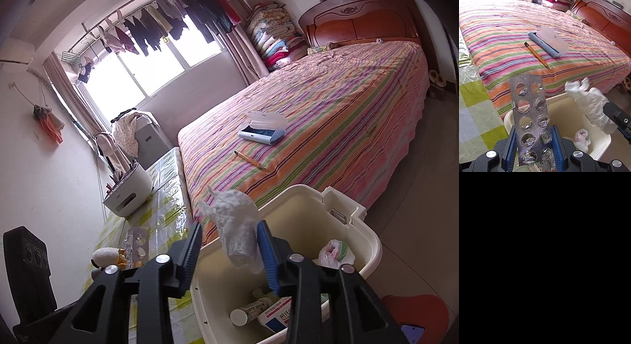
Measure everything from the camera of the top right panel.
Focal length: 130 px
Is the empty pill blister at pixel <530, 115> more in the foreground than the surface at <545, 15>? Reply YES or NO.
YES

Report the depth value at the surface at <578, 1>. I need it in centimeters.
215.2 cm

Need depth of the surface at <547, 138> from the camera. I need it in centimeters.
10.6 cm

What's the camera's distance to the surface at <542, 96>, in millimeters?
116 mm

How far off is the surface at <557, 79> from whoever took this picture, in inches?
15.6 in

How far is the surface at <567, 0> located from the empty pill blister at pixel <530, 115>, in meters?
2.795 m

